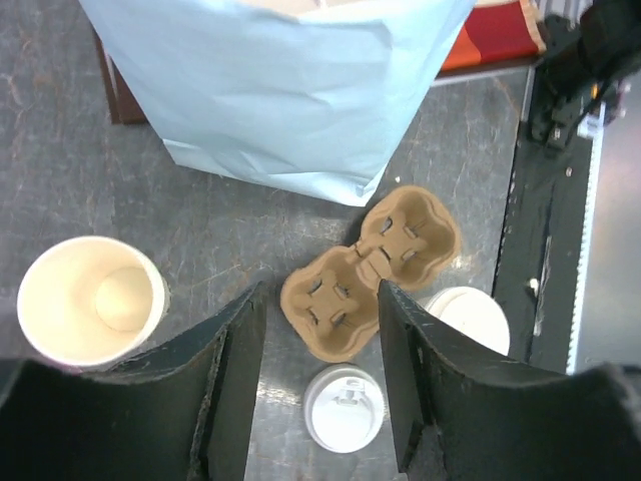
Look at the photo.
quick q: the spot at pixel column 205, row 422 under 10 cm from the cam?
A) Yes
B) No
A

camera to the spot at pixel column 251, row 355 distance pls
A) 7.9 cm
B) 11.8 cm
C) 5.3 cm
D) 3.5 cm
B

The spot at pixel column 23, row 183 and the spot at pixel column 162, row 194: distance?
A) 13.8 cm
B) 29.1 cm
A

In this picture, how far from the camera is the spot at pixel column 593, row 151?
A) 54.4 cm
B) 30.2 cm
A

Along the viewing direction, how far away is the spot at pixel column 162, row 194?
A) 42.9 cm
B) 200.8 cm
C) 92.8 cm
A

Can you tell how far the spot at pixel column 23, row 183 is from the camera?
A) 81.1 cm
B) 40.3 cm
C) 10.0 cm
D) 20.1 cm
B

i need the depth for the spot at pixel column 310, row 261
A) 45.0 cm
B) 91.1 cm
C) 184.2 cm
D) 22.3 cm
A

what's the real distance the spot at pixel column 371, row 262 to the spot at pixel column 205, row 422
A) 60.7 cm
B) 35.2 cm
B

